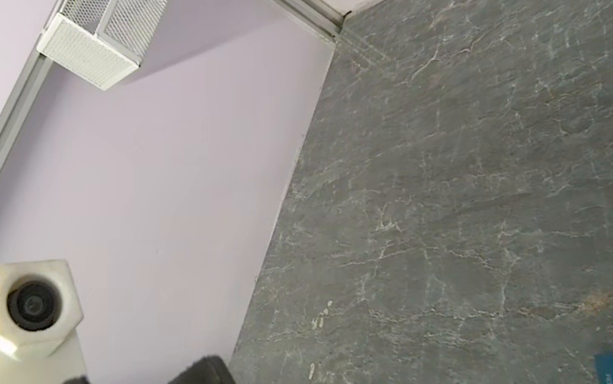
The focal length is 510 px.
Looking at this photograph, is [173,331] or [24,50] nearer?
[24,50]

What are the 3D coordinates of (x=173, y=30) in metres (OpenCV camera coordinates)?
(-0.196, -0.222, 0.712)

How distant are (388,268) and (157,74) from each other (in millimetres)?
400

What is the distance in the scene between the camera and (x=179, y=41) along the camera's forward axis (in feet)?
2.350

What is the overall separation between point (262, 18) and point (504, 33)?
0.376 m

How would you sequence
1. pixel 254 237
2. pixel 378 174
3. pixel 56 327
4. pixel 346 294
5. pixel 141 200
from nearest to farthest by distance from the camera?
pixel 56 327
pixel 346 294
pixel 378 174
pixel 141 200
pixel 254 237

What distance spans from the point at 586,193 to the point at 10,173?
587 millimetres

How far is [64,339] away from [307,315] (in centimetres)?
43.4

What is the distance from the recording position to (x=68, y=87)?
622 millimetres

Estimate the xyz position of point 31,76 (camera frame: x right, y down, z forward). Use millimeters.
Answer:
(-350, -138, 580)

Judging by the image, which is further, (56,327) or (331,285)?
(331,285)

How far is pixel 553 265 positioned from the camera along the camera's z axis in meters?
0.417

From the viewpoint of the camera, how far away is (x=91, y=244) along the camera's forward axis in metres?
0.628

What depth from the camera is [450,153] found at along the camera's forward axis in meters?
0.535

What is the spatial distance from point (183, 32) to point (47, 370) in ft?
2.022

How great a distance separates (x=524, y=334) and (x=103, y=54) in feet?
1.506

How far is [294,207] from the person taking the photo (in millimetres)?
710

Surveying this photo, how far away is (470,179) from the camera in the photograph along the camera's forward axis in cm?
50.4

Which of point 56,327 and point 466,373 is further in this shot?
point 466,373

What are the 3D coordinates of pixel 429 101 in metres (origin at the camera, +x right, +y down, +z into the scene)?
(0.124, -0.093, 0.589)

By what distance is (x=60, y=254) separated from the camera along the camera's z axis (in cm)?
60.5

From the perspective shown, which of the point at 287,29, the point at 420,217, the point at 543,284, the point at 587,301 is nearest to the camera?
the point at 587,301

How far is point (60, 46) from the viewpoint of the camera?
0.548 meters
